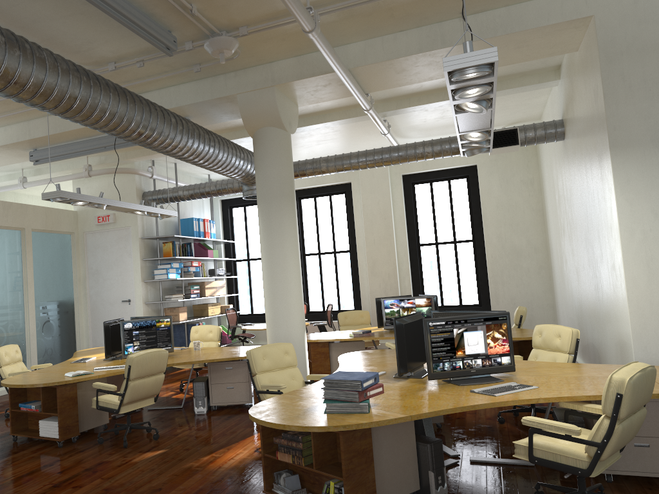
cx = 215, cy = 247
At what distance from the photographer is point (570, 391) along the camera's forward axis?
416 cm

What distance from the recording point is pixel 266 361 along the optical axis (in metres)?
5.96

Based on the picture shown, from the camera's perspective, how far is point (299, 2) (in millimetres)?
4913

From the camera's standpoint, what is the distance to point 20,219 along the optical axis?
1088 cm

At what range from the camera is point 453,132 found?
11530 millimetres

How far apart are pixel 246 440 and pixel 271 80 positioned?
4.33 metres

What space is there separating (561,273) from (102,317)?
29.0 ft

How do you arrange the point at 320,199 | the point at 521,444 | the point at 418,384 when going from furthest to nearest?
the point at 320,199 > the point at 418,384 > the point at 521,444

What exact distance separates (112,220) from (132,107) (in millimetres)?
6311

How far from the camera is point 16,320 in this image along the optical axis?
10670mm

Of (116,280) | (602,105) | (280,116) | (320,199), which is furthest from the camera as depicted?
(320,199)

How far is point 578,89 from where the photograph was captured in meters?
6.93

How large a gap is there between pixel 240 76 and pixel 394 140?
3.96m

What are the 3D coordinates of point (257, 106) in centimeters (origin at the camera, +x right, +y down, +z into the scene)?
(54, -181, 734)

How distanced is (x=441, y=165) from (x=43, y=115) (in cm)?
869

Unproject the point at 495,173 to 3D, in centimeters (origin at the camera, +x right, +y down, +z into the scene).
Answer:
(604, -157, 1230)

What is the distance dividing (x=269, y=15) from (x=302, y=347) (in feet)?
13.2

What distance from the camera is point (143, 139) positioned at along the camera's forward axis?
20.7 ft

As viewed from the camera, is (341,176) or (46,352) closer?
(46,352)

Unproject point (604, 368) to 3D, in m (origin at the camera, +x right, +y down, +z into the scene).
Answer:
(3.39, 1.06, 4.97)

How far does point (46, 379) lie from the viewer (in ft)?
21.4

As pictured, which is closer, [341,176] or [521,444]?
[521,444]

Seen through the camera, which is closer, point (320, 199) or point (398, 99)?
point (398, 99)
